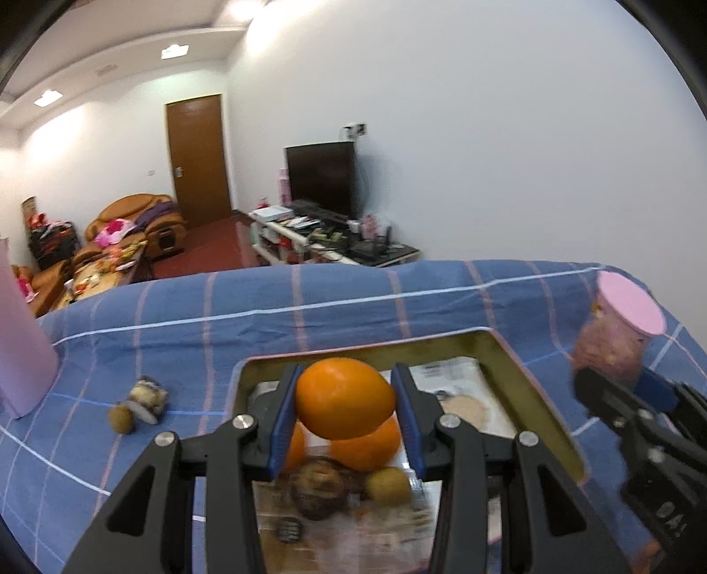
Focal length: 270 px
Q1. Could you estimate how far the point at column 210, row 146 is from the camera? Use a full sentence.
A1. The camera's distance to the point at column 210, row 146 comes out to 324 centimeters.

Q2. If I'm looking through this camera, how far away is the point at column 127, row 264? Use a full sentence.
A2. The camera's distance to the point at column 127, row 264 comes out to 135 centimeters.

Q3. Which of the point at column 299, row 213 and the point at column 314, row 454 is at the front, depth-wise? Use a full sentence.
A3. Comparing how far the point at column 299, row 213 and the point at column 314, row 454 are from the camera, the nearer is the point at column 314, row 454.

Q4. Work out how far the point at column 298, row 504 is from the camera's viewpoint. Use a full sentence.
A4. From the viewpoint of this photo, the point at column 298, row 504 is 12 centimeters away.

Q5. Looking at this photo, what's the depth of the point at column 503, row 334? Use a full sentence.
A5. The photo places the point at column 503, row 334 at a depth of 24 centimeters.

